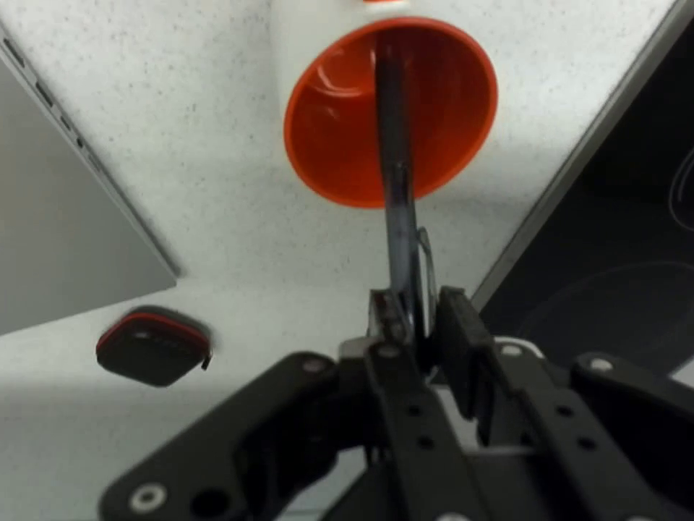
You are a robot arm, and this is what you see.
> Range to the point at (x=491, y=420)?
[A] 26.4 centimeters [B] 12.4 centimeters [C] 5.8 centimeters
B
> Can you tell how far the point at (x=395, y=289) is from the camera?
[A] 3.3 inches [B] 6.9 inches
B
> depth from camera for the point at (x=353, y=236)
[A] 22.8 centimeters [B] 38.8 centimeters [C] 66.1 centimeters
B
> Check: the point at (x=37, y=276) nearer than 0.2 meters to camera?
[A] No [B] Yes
A
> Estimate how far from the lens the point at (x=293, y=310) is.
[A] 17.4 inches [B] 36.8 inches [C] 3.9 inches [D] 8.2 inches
A
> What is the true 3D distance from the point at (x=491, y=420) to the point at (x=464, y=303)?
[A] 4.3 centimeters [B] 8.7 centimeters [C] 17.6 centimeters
A
